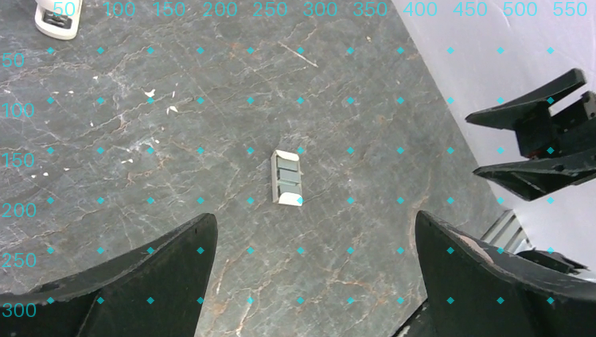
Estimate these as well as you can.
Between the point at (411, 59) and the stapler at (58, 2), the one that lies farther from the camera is the point at (411, 59).
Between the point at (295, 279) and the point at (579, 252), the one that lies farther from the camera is the point at (579, 252).
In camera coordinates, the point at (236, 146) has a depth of 15.0 inches.
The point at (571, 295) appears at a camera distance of 2.3 inches.
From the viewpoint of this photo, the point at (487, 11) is 26.2 inches away.
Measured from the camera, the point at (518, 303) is 2.7 inches away.
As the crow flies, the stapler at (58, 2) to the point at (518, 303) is 14.5 inches.
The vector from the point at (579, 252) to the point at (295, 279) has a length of 25.4 inches.
